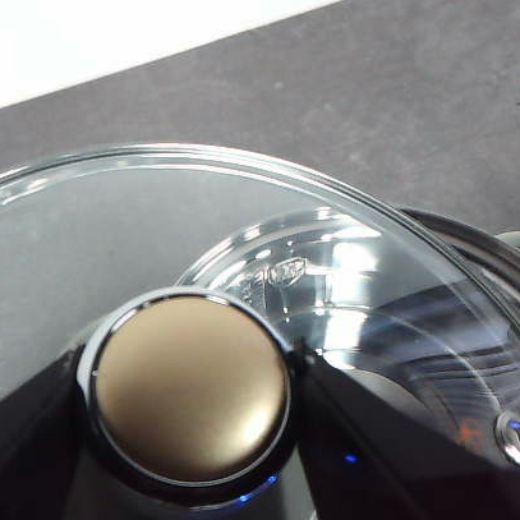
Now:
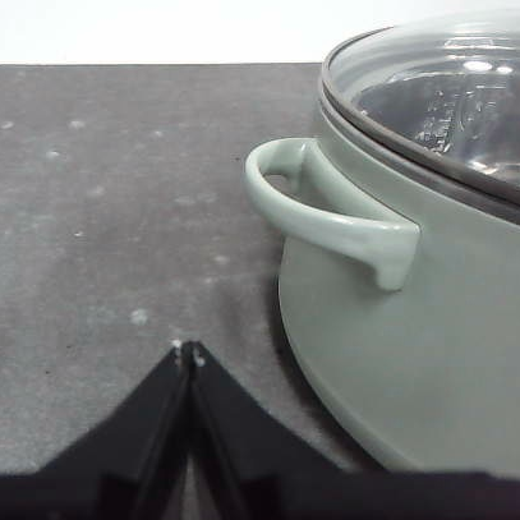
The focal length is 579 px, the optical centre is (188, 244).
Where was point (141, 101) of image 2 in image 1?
hidden
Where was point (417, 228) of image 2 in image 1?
out of view
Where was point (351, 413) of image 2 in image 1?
out of view
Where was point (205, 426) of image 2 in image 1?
on the gripper
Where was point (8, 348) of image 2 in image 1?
out of view
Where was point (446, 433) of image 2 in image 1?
out of view
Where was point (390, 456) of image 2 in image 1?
out of view
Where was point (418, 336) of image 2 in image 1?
out of view
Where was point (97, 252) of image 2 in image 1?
hidden
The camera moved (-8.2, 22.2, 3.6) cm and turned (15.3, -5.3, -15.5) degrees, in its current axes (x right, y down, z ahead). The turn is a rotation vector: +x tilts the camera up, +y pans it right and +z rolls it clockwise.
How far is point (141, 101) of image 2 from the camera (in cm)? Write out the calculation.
Match in image 1: hidden, so can't triangulate
Depth by eye ≈ 61.5 cm
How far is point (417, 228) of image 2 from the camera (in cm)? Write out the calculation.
Match in image 1: out of view, so can't triangulate
Depth by eye ≈ 17.8 cm
